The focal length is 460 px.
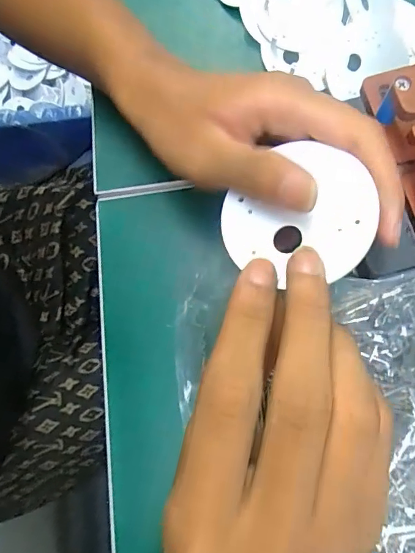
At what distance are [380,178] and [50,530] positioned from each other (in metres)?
0.98

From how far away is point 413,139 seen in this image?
0.619 feet

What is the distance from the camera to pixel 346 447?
0.14 metres

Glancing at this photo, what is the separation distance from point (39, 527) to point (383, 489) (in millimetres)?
939

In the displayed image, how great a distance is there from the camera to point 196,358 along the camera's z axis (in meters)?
0.29

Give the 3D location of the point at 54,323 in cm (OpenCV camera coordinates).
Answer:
(-13.0, 3.4, 44.0)

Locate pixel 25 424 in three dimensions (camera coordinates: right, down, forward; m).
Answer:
(-0.147, 0.116, 0.439)

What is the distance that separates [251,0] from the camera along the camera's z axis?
29.8 cm

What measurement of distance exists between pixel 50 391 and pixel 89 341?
50 mm

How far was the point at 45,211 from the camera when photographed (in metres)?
0.42

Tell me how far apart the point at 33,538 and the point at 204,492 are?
92.8cm

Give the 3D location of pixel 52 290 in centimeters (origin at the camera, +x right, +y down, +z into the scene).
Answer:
(-12.7, 0.5, 42.1)

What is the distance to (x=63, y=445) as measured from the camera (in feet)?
1.48

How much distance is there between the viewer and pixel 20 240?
43.9 cm

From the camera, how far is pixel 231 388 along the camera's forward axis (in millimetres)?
142

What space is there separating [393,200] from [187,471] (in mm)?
116

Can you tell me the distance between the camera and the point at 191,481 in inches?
5.68

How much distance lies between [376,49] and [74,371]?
0.37 meters
